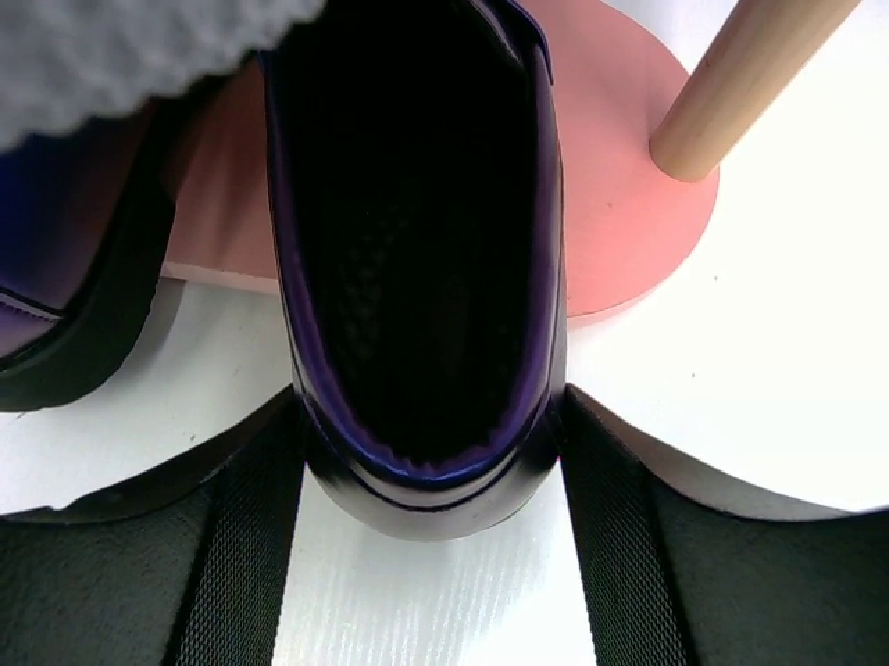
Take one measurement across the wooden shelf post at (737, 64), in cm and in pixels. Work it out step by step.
True size: about 2.9 cm
Edge pixels: (713, 43), (775, 98)
Apparent size = sqrt((775 - 713)^2 + (98 - 43)^2) = 83 px
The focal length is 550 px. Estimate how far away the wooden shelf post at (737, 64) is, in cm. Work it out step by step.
Depth = focal length * true size / apparent size = 550 * 2.9 / 83 = 19.2 cm
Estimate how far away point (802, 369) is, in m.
0.237
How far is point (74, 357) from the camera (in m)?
0.155
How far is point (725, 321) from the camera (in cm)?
24.2
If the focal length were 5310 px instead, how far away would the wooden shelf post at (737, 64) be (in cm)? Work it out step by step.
Depth = focal length * true size / apparent size = 5310 * 2.9 / 83 = 185.5 cm
